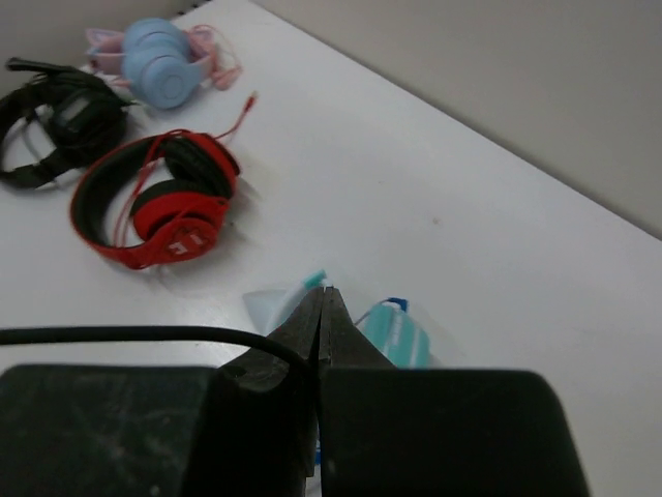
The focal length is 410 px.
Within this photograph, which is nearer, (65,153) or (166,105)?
(65,153)

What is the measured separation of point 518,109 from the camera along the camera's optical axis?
454 mm

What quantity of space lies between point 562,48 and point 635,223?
0.207 meters

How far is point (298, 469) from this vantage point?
0.234ft

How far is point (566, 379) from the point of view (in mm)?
360

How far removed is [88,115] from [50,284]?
0.654ft

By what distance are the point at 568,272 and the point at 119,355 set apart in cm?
45.4

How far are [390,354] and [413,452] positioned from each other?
0.282 metres

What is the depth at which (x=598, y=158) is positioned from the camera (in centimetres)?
42.2

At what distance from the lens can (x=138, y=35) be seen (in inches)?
20.97

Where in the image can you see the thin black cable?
(124, 334)

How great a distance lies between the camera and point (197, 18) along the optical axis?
67.7cm

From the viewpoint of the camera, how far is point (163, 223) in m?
0.382

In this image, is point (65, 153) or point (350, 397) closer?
point (350, 397)

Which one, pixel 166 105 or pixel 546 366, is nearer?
pixel 546 366

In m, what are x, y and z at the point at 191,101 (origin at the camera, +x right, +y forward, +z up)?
(-0.209, 0.570, 0.202)

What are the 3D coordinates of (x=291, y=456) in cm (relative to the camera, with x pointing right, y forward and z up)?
(-0.8, 6.3, -3.3)

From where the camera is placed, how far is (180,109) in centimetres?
56.3
